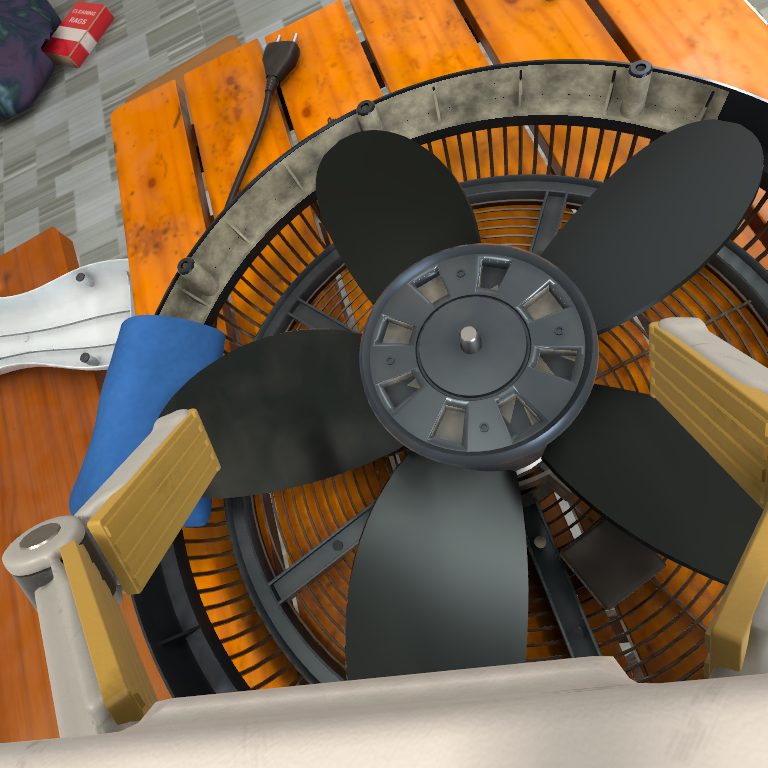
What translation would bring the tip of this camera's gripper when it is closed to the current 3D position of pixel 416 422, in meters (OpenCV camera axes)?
(0.003, 0.011, 0.049)

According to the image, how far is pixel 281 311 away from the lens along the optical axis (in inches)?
16.67

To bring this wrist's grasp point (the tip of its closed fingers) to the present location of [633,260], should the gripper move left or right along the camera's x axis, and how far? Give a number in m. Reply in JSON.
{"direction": "right", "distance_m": 0.112}

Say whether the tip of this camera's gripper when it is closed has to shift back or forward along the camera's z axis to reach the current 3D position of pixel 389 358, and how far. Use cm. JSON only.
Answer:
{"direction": "forward", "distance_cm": 6.1}

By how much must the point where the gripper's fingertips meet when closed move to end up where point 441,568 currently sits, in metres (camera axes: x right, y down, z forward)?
(0.016, 0.079, 0.068)

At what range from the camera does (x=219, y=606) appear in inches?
13.12

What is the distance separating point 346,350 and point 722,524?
0.602 feet

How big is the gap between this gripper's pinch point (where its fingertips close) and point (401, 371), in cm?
5.9

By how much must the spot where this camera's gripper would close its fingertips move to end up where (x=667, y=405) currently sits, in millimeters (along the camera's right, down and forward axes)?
(71, 1, -20)

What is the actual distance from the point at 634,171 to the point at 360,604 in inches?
10.60

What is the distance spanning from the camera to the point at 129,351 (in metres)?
0.331

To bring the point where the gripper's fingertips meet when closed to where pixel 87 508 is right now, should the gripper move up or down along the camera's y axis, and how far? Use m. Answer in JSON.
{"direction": "down", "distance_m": 0.026}

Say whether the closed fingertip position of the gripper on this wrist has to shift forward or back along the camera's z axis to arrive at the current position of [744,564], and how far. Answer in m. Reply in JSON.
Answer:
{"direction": "back", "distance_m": 0.097}

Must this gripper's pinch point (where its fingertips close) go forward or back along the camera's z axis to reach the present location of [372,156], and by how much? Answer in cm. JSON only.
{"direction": "forward", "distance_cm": 15.7}

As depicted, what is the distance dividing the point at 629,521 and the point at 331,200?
254 mm

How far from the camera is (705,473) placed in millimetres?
229

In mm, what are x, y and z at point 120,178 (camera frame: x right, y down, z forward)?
(-270, -211, 542)

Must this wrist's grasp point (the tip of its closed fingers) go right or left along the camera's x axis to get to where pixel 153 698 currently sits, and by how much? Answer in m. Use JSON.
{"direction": "left", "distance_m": 0.054}

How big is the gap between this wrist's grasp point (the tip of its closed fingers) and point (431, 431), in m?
0.049

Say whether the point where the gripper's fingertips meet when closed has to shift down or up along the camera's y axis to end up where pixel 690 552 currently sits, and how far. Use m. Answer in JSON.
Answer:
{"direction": "down", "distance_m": 0.060}
